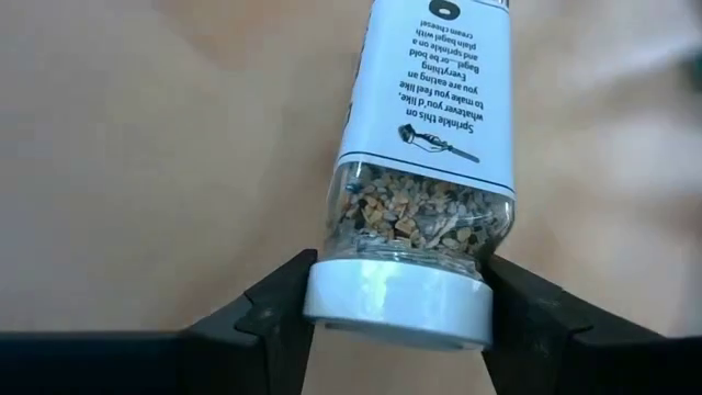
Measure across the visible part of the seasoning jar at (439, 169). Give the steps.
Physical size ≈ 4.0 cm
Edge pixels: (340, 151), (513, 183)
Apparent size = √((513 − 340)² + (183 − 151)²) = 176 px
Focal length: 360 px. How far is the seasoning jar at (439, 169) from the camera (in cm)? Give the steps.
Distance from the camera = focal length × physical size ÷ apparent size = 360 × 4.0 ÷ 176 = 8.2 cm
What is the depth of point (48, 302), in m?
0.087
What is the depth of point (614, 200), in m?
0.233
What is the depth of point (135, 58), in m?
0.103
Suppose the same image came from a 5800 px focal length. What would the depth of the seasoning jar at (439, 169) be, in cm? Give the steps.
Distance from the camera = focal length × physical size ÷ apparent size = 5800 × 4.0 ÷ 176 = 131.8 cm
